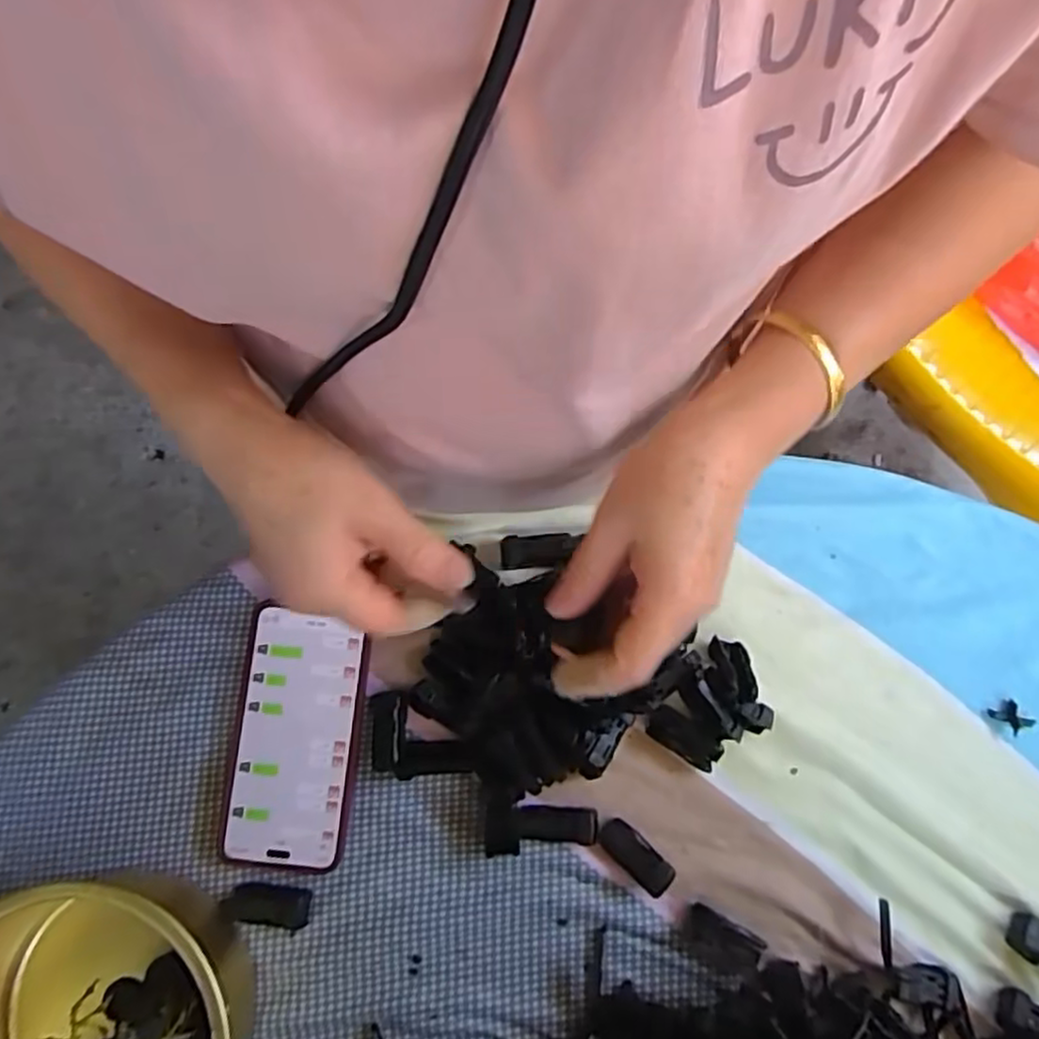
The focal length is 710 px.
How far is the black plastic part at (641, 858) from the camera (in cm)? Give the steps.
Edge pixels: (601, 823), (668, 889)
Physical size parallel to the image plane ≈ 5.5 cm
Apparent size = √((668 − 601)² + (889 − 823)²) = 94 px
Distance from the camera = focal length × physical size ÷ apparent size = 710 × 5.5 ÷ 94 = 41.5 cm
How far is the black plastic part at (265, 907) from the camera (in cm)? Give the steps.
Edge pixels: (220, 900), (309, 915)
Physical size parallel to the image plane ≈ 5.5 cm
Apparent size = √((309 − 220)² + (915 − 900)²) = 90 px
Distance from the camera = focal length × physical size ÷ apparent size = 710 × 5.5 ÷ 90 = 43.4 cm
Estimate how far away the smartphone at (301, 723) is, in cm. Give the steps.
Edge pixels: (315, 616), (279, 867)
Physical size parallel to the image plane ≈ 15.8 cm
Apparent size = √((315 − 279)² + (867 − 616)²) = 254 px
Distance from the camera = focal length × physical size ÷ apparent size = 710 × 15.8 ÷ 254 = 44.2 cm
